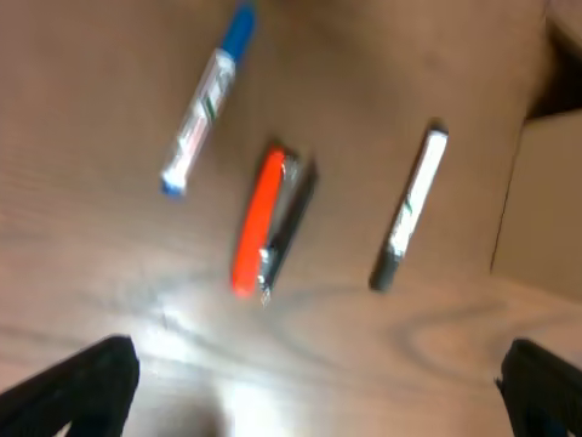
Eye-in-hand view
What distance separates the blue marker near (205, 105) from the camera?
[1] 20.6 inches
[2] 10.5 inches
[3] 5.4 inches
Answer:
[2]
what's the gap in depth from the spot at pixel (203, 119) to the spot at pixel (488, 352)
[1] 1.5 inches
[2] 2.7 inches
Answer:
[2]
Report the depth value at the spot at pixel (455, 138).
[1] 22.8 inches
[2] 12.4 inches
Answer:
[2]
Please tell me the depth of the spot at pixel (458, 198) as seen from the camera.
[1] 12.6 inches
[2] 4.9 inches
[3] 3.1 inches
[4] 7.9 inches
Answer:
[1]
What distance separates the spot at pixel (406, 378) from the camera?
[1] 12.8 inches
[2] 25.3 inches
Answer:
[1]
